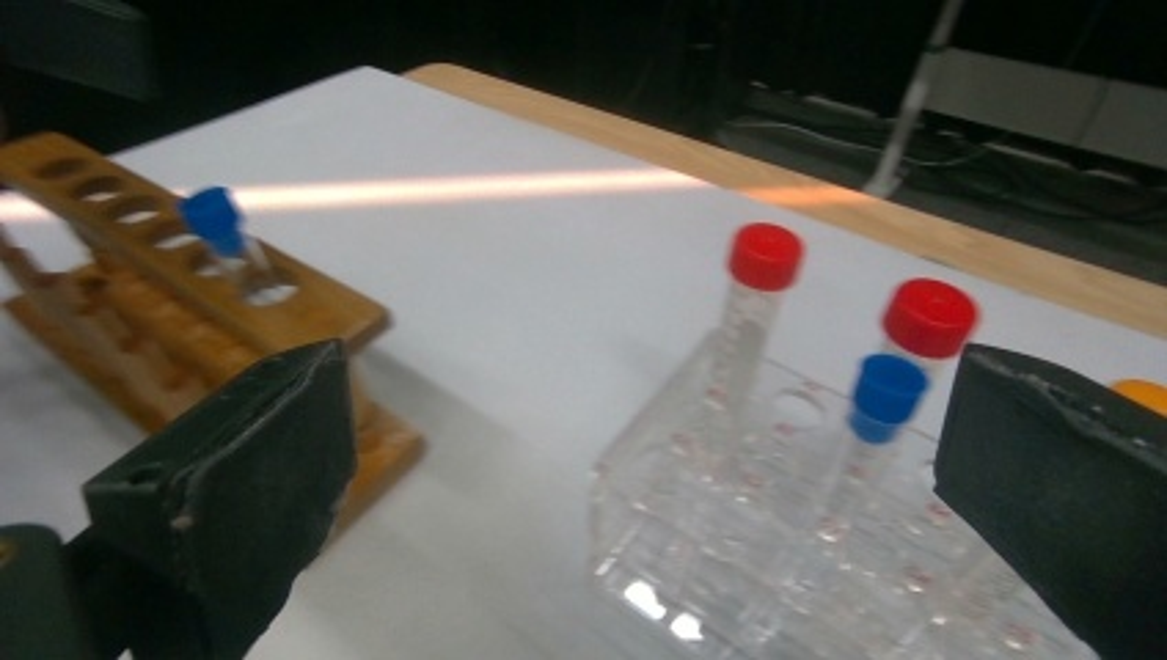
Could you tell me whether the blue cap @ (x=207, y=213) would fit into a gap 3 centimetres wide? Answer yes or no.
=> yes
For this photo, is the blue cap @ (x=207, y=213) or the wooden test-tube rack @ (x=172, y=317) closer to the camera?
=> the blue cap
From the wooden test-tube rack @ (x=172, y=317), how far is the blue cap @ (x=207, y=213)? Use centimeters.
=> 15.5 centimetres
